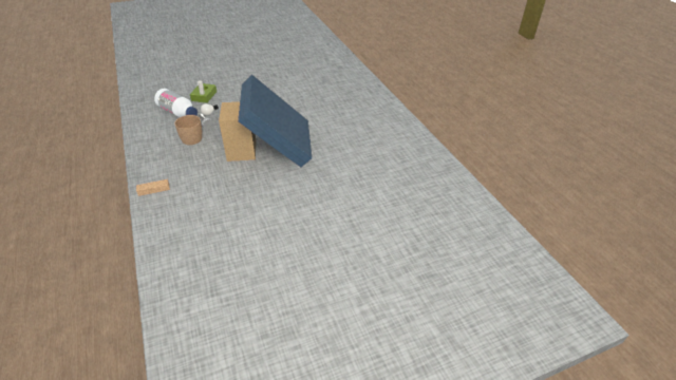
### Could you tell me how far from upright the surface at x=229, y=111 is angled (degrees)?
90

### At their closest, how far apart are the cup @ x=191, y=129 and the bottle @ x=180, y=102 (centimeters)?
4.1

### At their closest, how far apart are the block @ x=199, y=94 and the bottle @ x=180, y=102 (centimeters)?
3.4

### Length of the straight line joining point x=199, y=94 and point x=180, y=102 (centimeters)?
9.6

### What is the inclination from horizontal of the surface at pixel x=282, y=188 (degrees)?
0

